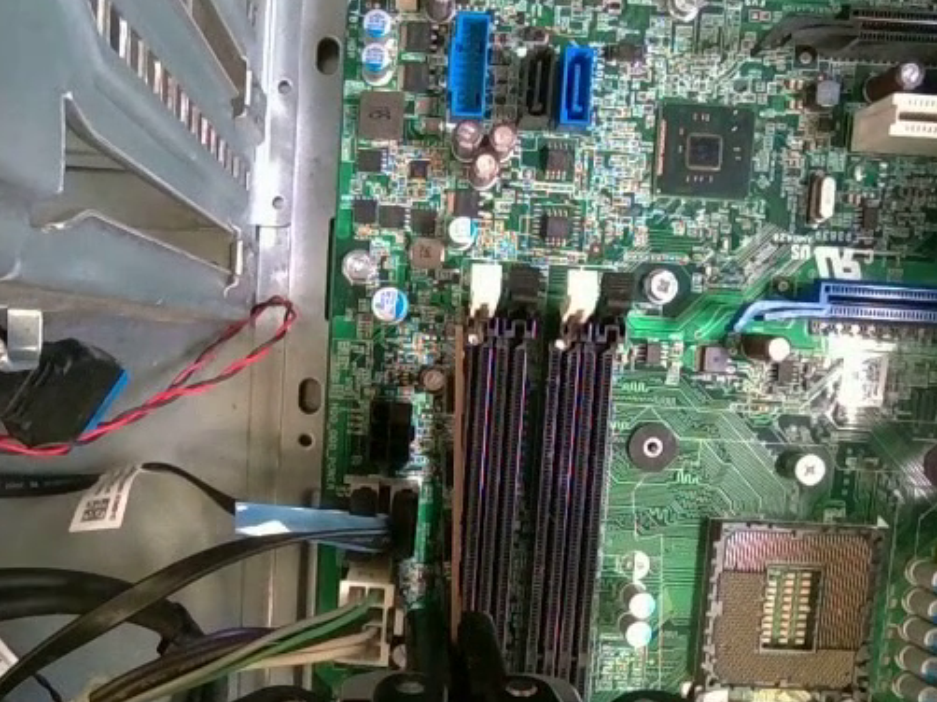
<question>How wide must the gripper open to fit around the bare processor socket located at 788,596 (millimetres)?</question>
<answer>About 42 millimetres.</answer>
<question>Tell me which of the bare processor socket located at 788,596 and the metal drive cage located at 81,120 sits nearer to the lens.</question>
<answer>Closer: the metal drive cage</answer>
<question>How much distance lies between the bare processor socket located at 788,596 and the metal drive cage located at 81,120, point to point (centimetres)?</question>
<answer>That's roughly 18.7 centimetres.</answer>
